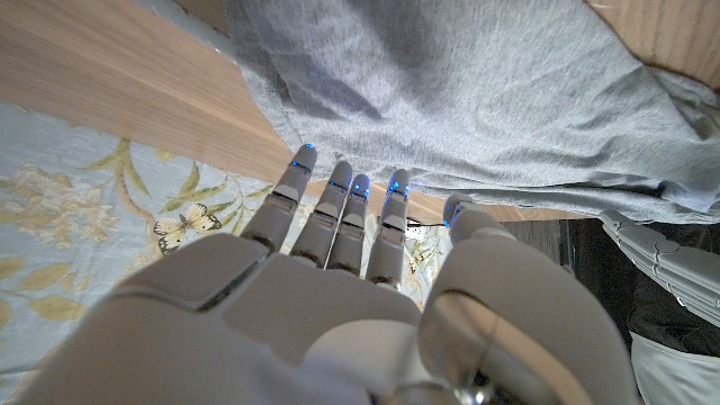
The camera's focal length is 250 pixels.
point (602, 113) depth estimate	0.185 m
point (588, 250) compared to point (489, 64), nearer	point (489, 64)
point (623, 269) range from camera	1.300 m
